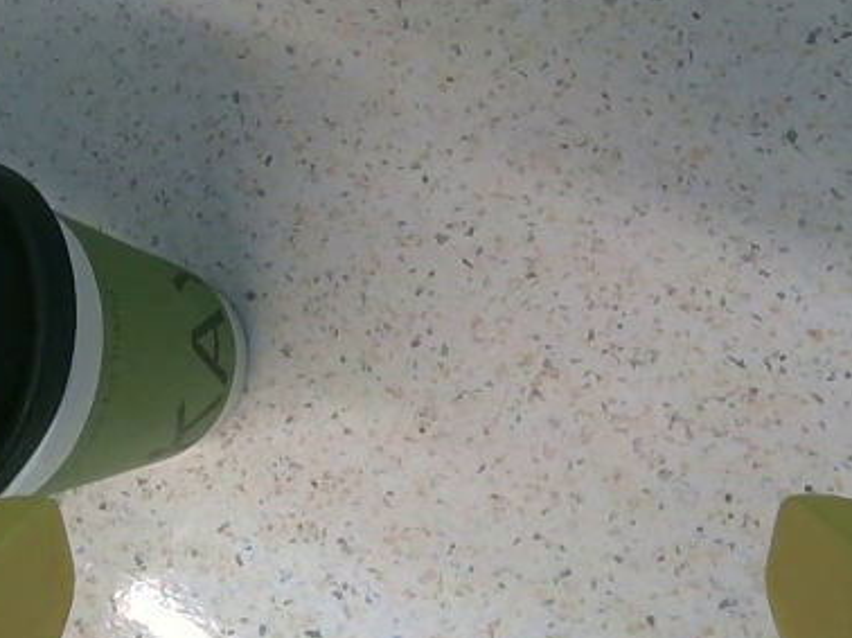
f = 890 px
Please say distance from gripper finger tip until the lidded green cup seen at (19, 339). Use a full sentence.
The distance from the fingertips to the lidded green cup seen at (19, 339) is 12.7cm.
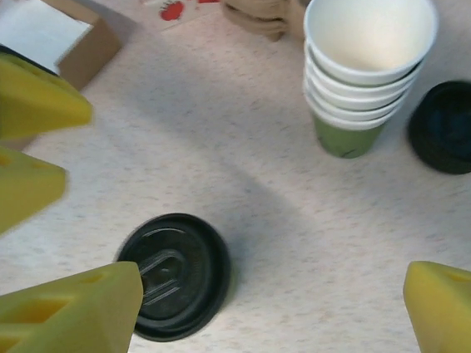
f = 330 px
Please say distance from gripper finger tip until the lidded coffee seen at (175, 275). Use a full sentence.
The distance from the fingertips to the lidded coffee seen at (175, 275) is 15.3cm.
